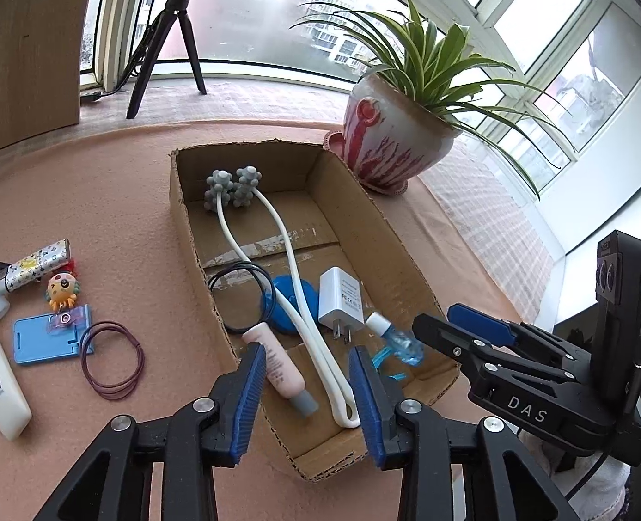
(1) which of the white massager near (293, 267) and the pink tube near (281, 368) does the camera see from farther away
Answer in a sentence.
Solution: My answer is the white massager.
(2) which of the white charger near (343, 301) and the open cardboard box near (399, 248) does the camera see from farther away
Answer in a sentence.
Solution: My answer is the open cardboard box.
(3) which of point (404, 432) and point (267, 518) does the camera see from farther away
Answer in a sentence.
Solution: My answer is point (267, 518).
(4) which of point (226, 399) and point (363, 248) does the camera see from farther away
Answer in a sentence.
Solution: My answer is point (363, 248).
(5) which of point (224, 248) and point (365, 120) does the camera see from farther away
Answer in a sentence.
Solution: My answer is point (365, 120).
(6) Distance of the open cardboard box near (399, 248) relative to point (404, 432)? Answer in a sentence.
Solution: I'd say 19.9 cm.
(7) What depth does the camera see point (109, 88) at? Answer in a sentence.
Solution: Point (109, 88) sits about 30.0 cm away.
